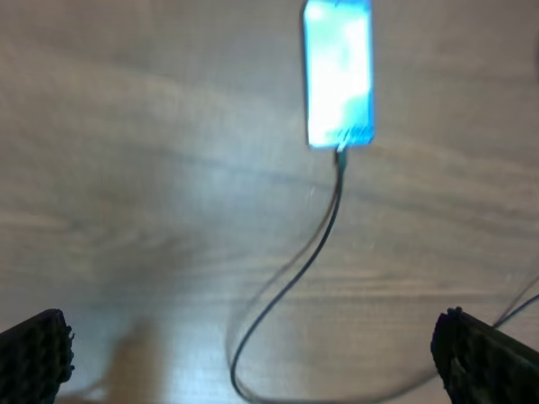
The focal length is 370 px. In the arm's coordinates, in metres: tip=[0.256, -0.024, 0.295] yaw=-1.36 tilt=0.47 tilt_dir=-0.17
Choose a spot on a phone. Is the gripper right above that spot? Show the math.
Phone: at (336, 18)
Where the gripper would land: (192, 227)
Offset right in the picture ~ 0.154 m
Offset up in the picture ~ 0.227 m
Picture right, in the arm's axes = (cos(yaw), sin(yaw)) = (cos(-1.36), sin(-1.36)) = (0.209, -0.978)
Picture up, in the arm's axes = (-sin(yaw), cos(yaw)) = (0.978, 0.209)
Move = offset right * picture right + offset up * picture up = 0.154 * (0.209, -0.978) + 0.227 * (0.978, 0.209) = (0.254, -0.103) m
Goal = tip + move = (0.256, -0.024) + (0.254, -0.103) = (0.510, -0.127) m
Length of the move = sqrt(0.254**2 + (-0.103)**2) = 0.274 m
Lined up (within 0.02 m)? 0.274 >= 0.02, so no
